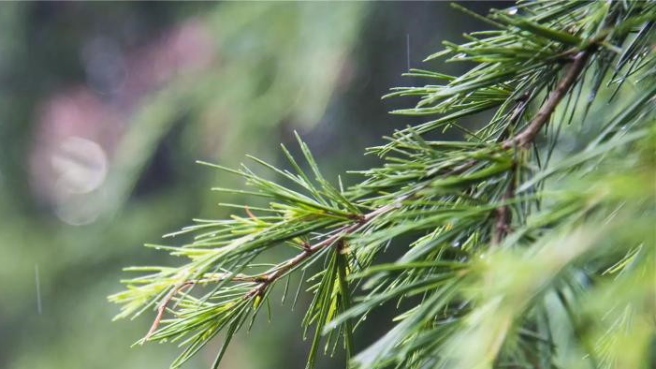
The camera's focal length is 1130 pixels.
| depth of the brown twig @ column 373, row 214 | 45 cm. |
